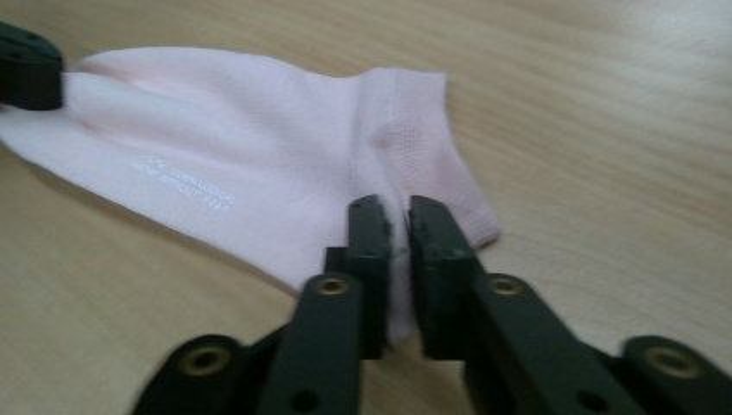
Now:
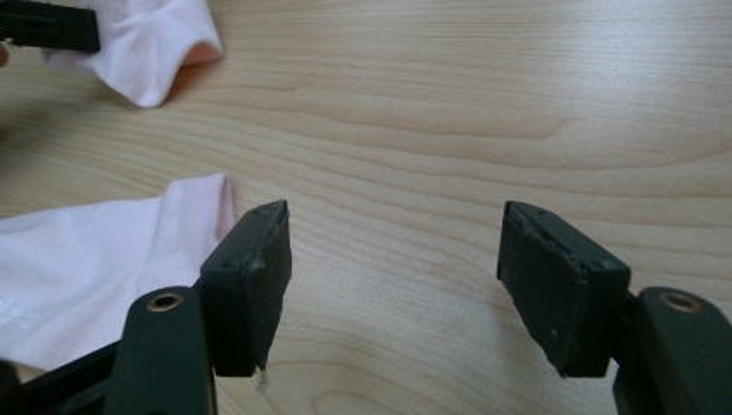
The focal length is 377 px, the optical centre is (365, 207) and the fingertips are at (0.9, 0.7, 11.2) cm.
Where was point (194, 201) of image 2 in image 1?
[410, 93]
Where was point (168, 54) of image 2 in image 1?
out of view
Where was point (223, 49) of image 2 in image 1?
out of view
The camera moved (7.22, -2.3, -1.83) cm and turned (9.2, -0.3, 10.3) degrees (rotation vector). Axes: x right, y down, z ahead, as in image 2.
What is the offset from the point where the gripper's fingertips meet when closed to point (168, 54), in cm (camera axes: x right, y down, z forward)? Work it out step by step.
Match in image 1: out of view, so can't triangulate
Estimated depth: about 22.5 cm
Right of the camera: about -11.9 cm
Down from the camera: about -9.2 cm
Offset = (right, down, depth) - fingertips = (-11.9, -9.2, 22.5) - (0.9, 0.7, 11.2) = (-12.8, -9.9, 11.3) cm
Between the fingers? no
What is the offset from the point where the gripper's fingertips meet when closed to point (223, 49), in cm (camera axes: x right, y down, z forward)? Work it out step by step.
Match in image 1: out of view, so can't triangulate
Estimated depth: about 24.2 cm
Right of the camera = (x - centre x) * depth / focal length = (223 - 365) * 24.2 / 377 = -9.1 cm
Down from the camera = (y - centre y) * depth / focal length = (49 - 207) * 24.2 / 377 = -10.1 cm
Offset = (right, down, depth) - fingertips = (-9.1, -10.1, 24.2) - (0.9, 0.7, 11.2) = (-10.0, -10.8, 13.0) cm
Between the fingers? no
